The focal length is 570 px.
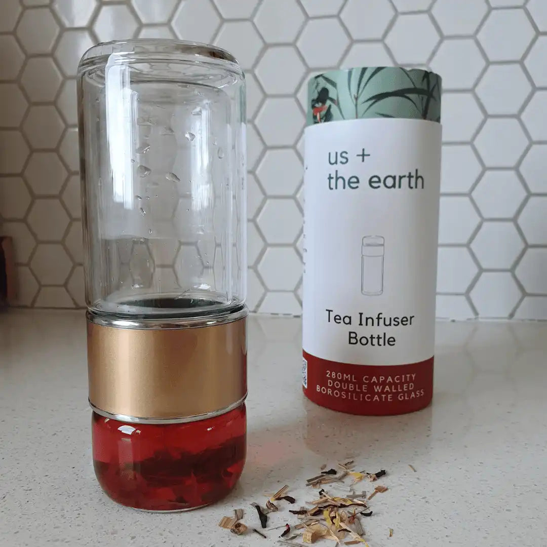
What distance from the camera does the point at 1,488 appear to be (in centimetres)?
35

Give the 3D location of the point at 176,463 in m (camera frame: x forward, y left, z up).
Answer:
(0.31, 0.05, -0.10)

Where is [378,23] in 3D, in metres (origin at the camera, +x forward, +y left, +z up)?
(0.82, -0.15, 0.37)

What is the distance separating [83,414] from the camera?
0.49 metres

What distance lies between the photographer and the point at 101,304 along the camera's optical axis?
35cm

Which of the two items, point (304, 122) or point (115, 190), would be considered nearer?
point (115, 190)

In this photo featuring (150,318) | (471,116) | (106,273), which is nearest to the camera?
(150,318)

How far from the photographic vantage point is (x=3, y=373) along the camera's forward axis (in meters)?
0.61

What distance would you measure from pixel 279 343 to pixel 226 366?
42cm

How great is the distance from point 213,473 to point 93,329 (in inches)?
4.3

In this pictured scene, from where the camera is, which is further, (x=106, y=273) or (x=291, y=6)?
(x=291, y=6)

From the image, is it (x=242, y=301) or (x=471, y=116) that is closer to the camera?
(x=242, y=301)

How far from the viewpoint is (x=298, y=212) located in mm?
879

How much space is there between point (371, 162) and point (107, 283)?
9.0 inches

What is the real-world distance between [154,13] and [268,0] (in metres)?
0.18

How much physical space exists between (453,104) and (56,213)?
25.6 inches

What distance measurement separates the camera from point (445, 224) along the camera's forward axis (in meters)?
0.85

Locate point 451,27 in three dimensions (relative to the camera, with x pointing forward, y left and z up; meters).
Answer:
(0.81, -0.26, 0.35)

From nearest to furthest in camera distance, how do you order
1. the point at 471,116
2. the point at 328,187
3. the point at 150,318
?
the point at 150,318 → the point at 328,187 → the point at 471,116

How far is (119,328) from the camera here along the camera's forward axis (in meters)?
0.32

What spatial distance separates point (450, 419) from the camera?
0.48 m

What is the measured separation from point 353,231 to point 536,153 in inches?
19.6

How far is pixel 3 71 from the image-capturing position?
3.05 feet
